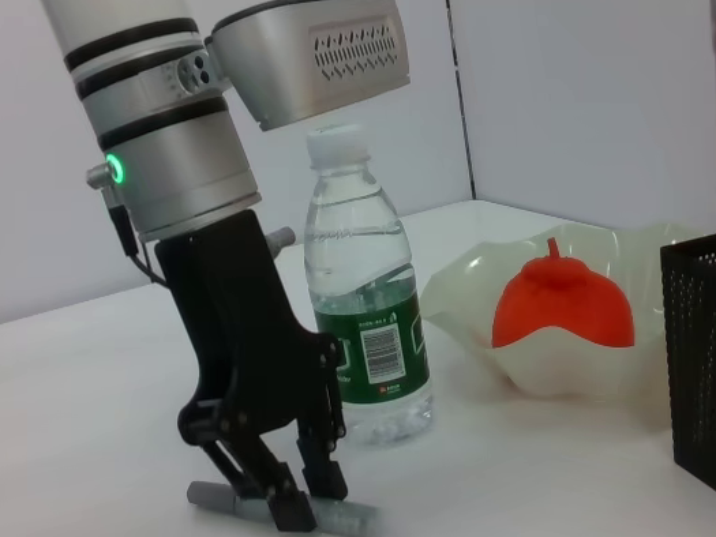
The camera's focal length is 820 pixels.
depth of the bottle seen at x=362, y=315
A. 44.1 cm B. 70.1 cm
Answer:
A
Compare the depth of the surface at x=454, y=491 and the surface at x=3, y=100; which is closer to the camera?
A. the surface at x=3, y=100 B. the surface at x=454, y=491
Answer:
B
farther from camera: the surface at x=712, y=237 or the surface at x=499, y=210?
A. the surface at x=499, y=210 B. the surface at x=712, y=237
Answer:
A
